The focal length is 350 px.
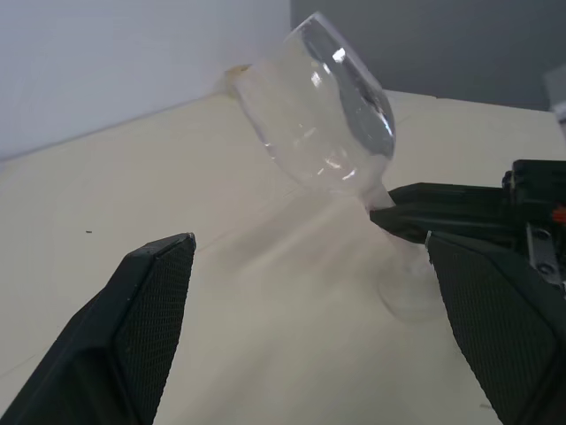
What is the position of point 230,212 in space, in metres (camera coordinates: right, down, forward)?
(-0.052, -0.002, 0.334)

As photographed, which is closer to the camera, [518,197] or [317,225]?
[518,197]

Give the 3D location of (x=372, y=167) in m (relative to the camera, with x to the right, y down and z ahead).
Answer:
(0.043, -0.023, 0.170)

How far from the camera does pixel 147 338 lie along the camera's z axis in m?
0.068

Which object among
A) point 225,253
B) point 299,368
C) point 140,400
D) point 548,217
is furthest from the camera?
point 225,253

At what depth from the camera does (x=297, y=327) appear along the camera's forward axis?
222mm

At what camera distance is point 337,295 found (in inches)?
9.48

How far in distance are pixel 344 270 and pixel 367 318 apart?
45 millimetres

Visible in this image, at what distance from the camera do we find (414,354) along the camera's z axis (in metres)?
0.200

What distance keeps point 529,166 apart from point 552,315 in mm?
125

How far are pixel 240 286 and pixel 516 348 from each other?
0.673 ft

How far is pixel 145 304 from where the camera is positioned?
6.8cm

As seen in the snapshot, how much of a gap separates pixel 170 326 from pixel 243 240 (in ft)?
0.716

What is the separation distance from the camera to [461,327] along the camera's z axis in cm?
8.5

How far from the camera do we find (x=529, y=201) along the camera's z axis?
0.145 m

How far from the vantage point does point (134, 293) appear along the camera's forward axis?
65 mm

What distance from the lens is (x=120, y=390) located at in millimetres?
61

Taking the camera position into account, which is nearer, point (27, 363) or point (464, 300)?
point (464, 300)

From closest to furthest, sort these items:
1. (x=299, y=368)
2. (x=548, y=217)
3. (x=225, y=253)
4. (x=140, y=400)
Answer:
(x=140, y=400) < (x=548, y=217) < (x=299, y=368) < (x=225, y=253)

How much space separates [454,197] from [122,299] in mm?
165

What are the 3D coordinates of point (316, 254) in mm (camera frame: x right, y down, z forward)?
(25, 32, 277)
